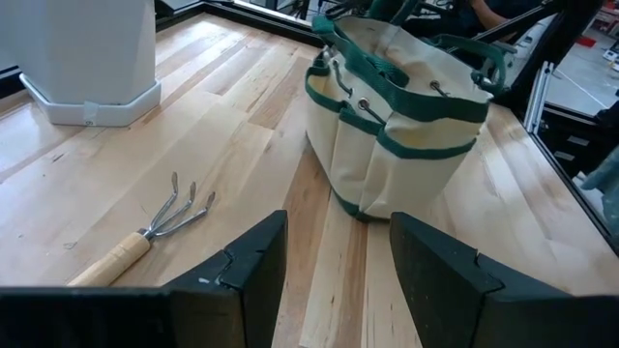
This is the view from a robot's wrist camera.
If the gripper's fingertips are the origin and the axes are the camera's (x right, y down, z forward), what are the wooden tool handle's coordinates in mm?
(-147, 44, 98)
